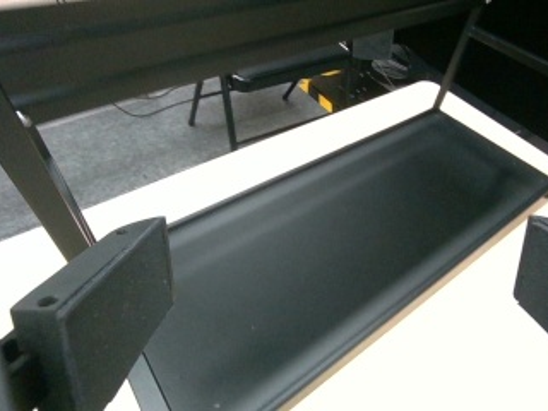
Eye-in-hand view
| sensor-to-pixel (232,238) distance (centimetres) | 38 |
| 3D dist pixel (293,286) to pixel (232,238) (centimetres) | 8 |
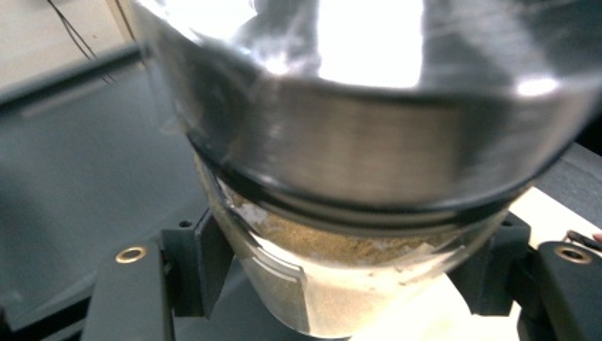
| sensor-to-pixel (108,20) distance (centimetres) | 152 |
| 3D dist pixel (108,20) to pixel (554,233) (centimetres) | 191 |
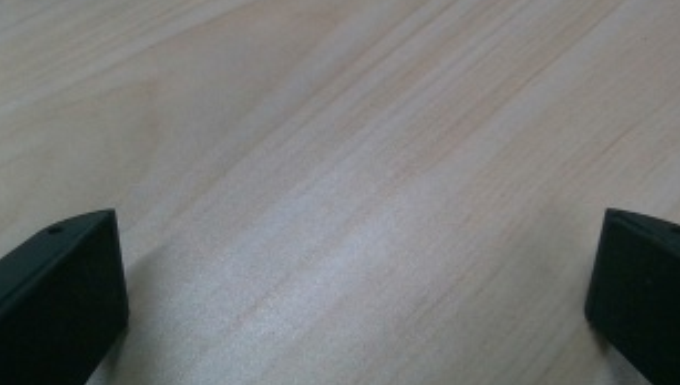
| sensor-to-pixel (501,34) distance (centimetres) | 17 |
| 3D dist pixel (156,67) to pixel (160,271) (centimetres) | 7 |
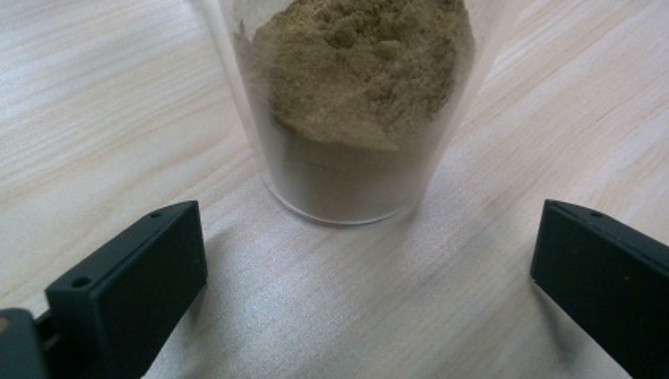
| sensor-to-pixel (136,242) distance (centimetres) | 7 |
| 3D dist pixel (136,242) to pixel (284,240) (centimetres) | 6 |
